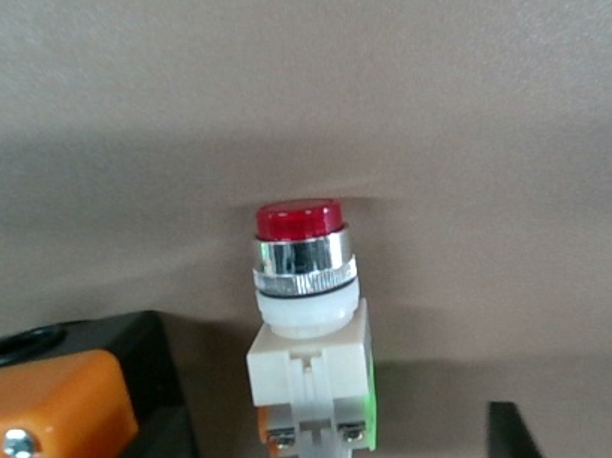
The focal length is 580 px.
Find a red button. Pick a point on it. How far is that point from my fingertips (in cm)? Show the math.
Where the fingertips would meet: at (340, 423), depth: about 16.4 cm
Red button: at (300, 220), depth: about 15.4 cm
Ahead = object depth - fingertip depth = 15.4 - 16.4 = -1.0 cm
Right of the fingertips: about -1.0 cm
Down from the fingertips: about -5.8 cm
Straight-line distance = sqrt(ahead^2 + right^2 + down^2) = sqrt((-1.0)^2 + (-1.0)^2 + (-5.8)^2) = 6.0 cm
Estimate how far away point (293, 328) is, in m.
0.153
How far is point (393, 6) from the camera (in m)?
0.165
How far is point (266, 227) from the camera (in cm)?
15.6
